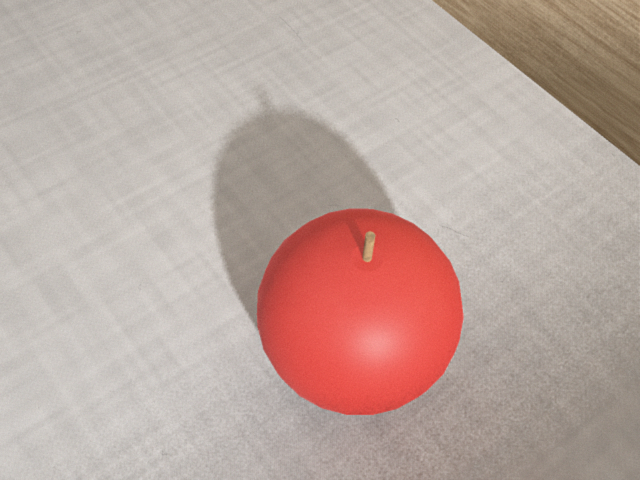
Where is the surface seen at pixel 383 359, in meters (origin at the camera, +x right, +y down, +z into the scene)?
(0.016, 0.031, 0.203)

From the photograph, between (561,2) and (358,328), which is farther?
(561,2)

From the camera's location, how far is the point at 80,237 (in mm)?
276

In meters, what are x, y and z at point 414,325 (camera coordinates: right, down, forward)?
(0.024, 0.022, 0.205)

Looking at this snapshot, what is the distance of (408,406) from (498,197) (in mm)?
91

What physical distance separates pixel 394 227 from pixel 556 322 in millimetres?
79

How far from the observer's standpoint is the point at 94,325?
0.256 meters

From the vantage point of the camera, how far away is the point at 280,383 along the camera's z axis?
0.809ft

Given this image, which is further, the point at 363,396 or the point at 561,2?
the point at 561,2

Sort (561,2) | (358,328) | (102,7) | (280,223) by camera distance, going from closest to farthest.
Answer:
1. (358,328)
2. (280,223)
3. (102,7)
4. (561,2)

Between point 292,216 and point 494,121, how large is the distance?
9.3 centimetres

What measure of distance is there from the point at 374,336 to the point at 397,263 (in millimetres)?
21

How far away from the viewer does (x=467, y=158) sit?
0.994 ft

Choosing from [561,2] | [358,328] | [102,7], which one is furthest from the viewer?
[561,2]

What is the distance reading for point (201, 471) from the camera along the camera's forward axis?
0.754 ft

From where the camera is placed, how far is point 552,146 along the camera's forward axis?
30.8 cm

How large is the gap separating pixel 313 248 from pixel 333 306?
0.73 inches

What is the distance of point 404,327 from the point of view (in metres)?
0.204

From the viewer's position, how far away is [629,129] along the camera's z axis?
55.5 cm

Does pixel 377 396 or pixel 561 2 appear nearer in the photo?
pixel 377 396

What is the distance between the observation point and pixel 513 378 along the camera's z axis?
250 millimetres

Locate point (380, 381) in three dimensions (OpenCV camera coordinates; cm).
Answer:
(1.6, 3.7, 20.6)

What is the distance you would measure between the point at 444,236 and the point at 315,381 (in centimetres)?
9.3
